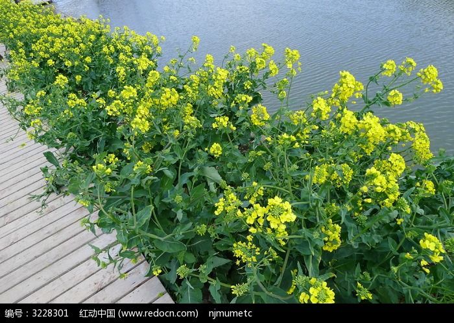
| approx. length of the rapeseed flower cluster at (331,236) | 12 centimetres |
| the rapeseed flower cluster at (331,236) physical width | 6 centimetres |
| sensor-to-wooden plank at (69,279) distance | 195 centimetres |
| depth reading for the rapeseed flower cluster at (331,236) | 157 centimetres |
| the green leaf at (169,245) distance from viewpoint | 165 centimetres |
